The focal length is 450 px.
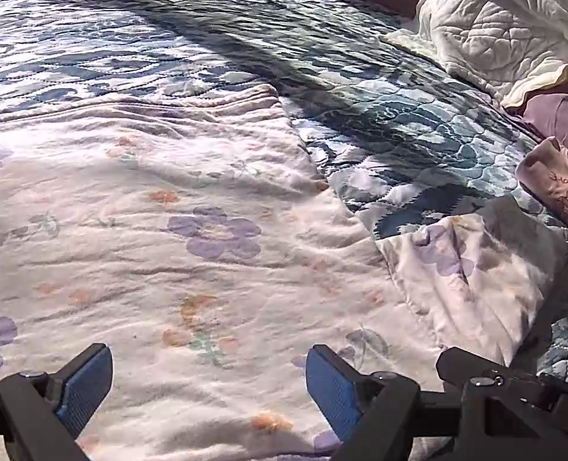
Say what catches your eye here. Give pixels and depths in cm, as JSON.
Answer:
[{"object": "blue quilted bed", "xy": [102, 34], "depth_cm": 53.2}, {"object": "white floral garment", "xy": [149, 235], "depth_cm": 24.5}, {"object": "white quilted blanket", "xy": [524, 15], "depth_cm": 73.1}]

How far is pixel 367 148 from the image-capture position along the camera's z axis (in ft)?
1.43

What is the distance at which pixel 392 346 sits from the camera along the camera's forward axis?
0.781 feet

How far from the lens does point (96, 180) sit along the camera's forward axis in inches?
10.71

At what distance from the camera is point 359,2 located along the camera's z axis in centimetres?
115.9

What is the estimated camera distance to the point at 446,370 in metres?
0.20

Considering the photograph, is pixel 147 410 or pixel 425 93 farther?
pixel 425 93

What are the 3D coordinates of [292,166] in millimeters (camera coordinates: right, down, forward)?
(7, -49, 340)

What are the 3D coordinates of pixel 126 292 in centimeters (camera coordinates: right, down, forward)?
(-7.9, 3.1, 21.1)

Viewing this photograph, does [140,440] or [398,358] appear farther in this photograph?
[398,358]

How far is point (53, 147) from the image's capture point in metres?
0.29

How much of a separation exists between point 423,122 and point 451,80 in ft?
0.91

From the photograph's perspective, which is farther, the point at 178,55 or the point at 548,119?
the point at 548,119

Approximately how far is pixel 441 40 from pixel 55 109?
2.522ft

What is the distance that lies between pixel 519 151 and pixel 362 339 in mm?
505

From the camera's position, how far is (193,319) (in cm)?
21.3

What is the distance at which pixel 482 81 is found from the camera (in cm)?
77.2

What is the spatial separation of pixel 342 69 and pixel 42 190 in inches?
19.08
